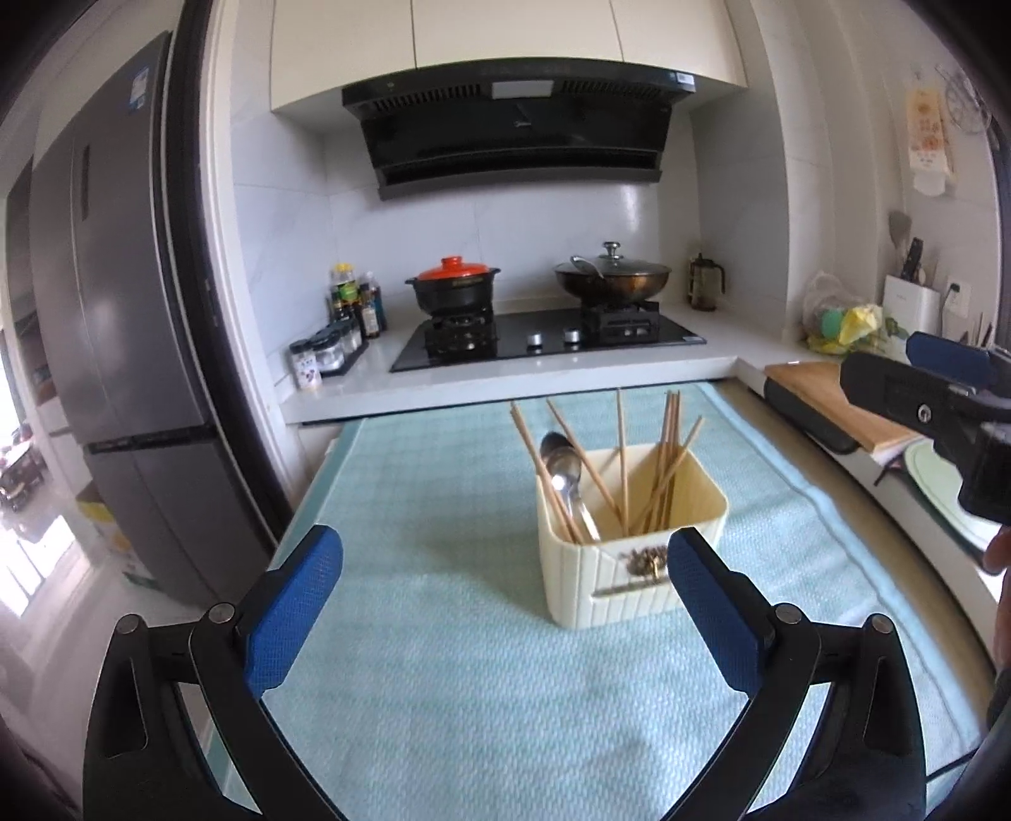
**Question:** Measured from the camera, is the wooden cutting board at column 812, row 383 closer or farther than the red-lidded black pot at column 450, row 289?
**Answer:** Closer

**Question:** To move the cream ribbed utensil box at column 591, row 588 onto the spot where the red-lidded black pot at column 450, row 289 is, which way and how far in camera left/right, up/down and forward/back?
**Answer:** Left 20.4 cm / up 46.5 cm / forward 61.8 cm

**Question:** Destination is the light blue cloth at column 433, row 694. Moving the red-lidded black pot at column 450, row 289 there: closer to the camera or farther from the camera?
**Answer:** Closer

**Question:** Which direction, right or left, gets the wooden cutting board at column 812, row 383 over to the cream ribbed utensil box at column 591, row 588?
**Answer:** Left

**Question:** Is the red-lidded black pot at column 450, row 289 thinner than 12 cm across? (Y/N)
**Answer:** N

